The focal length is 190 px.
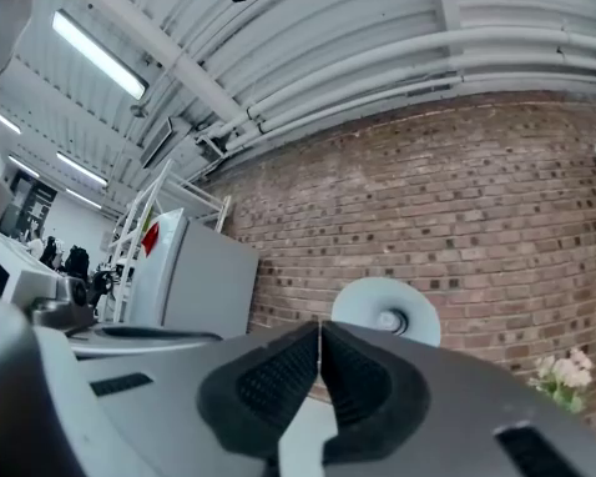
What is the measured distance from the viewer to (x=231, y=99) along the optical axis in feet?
4.96

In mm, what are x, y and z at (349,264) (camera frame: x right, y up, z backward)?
(253, -129, -901)

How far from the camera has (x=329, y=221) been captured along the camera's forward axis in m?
1.05

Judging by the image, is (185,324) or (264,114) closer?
(185,324)

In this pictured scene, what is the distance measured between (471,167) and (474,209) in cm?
24.5

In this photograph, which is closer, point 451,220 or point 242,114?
point 451,220

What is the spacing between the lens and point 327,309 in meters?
0.89

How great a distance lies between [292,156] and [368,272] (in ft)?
3.63

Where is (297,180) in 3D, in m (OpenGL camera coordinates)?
(-0.009, 0.417, -1.320)

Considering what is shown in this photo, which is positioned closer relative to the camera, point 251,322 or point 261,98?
point 251,322

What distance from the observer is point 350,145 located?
1166 millimetres

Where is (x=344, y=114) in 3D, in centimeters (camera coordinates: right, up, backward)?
(34.7, 97.2, -126.3)

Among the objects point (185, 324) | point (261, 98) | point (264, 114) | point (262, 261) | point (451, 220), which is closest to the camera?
point (451, 220)

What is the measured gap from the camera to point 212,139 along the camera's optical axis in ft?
5.63

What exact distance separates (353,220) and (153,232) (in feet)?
3.35

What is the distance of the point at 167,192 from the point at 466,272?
6.501 ft

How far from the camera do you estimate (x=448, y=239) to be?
2.203 ft

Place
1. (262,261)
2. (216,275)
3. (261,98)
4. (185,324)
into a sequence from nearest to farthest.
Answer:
(185,324), (216,275), (262,261), (261,98)

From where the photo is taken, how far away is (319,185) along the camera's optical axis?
118.4 centimetres

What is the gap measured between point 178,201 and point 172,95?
119.7 centimetres

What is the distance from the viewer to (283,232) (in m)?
1.22

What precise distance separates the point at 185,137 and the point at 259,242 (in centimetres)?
150.4

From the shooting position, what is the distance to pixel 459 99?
31.81 inches
